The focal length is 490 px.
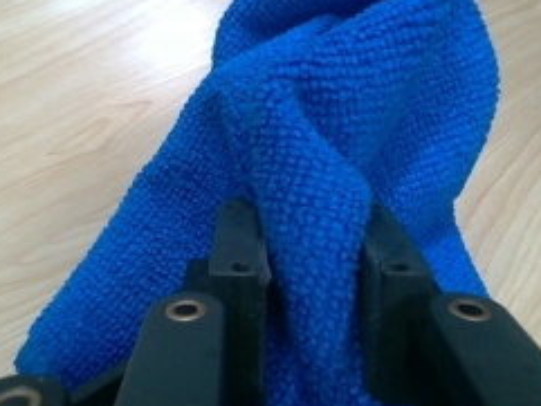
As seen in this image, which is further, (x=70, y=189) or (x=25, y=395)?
(x=70, y=189)

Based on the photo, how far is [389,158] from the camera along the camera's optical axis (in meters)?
0.111

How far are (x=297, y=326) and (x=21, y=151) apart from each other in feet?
0.692

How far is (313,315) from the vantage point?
0.082 meters

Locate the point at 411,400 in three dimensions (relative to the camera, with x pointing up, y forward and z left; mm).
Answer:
(-31, 77, -22)

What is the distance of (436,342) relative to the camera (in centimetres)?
6.8

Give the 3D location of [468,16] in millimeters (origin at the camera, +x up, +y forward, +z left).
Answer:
(39, 104, -41)

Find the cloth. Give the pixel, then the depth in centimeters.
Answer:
[335,140], 9.4 centimeters

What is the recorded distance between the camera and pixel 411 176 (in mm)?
112

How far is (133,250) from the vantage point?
0.107 m

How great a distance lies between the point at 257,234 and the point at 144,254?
0.031 metres

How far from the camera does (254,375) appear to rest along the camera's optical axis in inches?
3.04

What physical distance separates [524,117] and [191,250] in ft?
0.817

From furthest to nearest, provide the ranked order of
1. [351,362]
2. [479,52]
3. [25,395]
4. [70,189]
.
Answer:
[70,189] > [479,52] > [351,362] > [25,395]

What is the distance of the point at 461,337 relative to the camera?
0.065 meters

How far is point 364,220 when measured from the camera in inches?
3.44

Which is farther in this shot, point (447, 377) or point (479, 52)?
point (479, 52)

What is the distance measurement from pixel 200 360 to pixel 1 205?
20.1 centimetres
